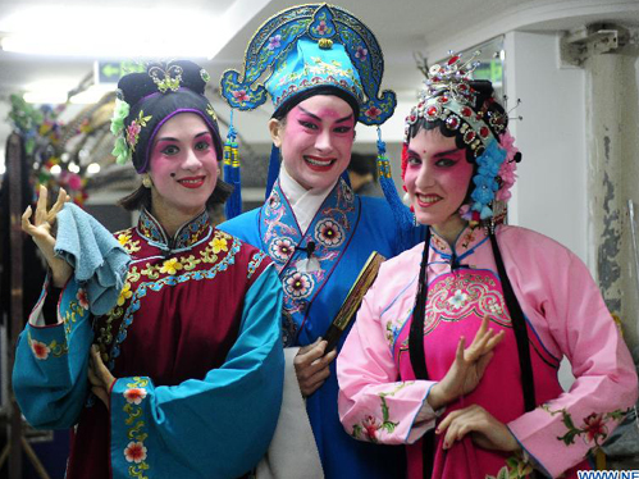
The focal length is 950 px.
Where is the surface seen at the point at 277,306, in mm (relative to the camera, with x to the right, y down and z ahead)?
(-94, 150, 2133)

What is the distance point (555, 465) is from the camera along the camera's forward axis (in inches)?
74.7

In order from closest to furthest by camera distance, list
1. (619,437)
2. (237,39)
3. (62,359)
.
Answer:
(62,359) < (619,437) < (237,39)

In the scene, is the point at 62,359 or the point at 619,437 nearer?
the point at 62,359

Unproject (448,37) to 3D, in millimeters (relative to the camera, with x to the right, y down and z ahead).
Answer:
(751, -1170, 5534)

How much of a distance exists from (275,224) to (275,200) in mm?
74

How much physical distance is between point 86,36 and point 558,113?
311 cm

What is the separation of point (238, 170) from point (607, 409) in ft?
4.04

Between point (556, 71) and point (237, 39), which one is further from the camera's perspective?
point (237, 39)

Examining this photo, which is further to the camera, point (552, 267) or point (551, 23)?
point (551, 23)

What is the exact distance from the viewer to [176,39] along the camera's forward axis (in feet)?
21.6

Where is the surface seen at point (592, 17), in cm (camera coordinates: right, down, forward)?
(129, -105, 451)

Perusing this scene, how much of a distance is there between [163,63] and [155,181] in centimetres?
28

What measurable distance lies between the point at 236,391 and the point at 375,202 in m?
0.75

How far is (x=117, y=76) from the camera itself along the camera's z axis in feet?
21.4

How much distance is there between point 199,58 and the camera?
667cm

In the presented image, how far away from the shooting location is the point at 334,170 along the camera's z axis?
2.38 meters

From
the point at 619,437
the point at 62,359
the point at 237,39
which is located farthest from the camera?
the point at 237,39

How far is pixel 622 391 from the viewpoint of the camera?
1884 millimetres

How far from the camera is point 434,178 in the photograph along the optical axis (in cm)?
205

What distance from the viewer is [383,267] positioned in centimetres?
221

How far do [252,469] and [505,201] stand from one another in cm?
83

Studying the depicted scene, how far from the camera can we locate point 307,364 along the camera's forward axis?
225 centimetres
